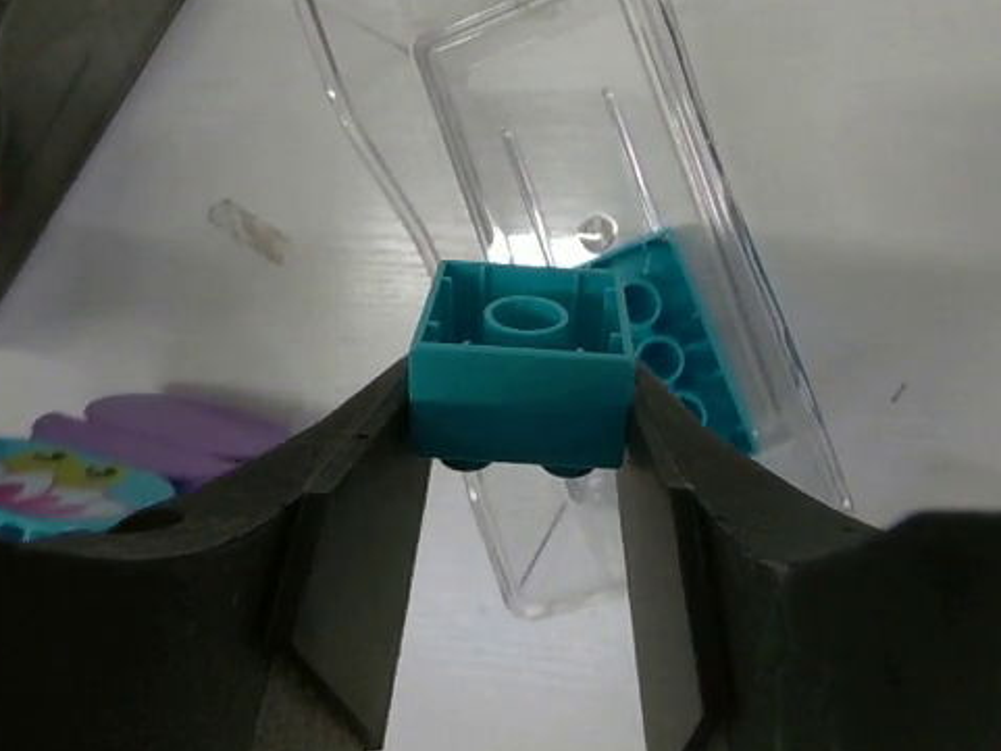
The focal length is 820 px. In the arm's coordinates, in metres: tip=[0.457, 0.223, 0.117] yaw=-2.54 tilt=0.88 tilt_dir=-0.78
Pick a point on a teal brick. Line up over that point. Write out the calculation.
Teal brick: at (525, 360)
Going straight down, the gripper lands at: (521, 375)
Offset right in the image ≈ 0.008 m
Offset up in the image ≈ 0.006 m
Image right, in the arm's axes = (cos(yaw), sin(yaw)) = (cos(-2.54), sin(-2.54)) = (-0.824, -0.566)
Image up, in the arm's axes = (-sin(yaw), cos(yaw)) = (0.566, -0.824)
Move = offset right × image right + offset up × image up = 0.008 × (-0.824, -0.566) + 0.006 × (0.566, -0.824) = (-0.003, -0.009) m
New position = tip + move = (0.457, 0.223) + (-0.003, -0.009) = (0.454, 0.214) m
Distance to move = √((-0.003)² + (-0.009)²) = 0.009 m
Lined up before moving (within 0.02 m)? 0.009 < 0.02, so yes
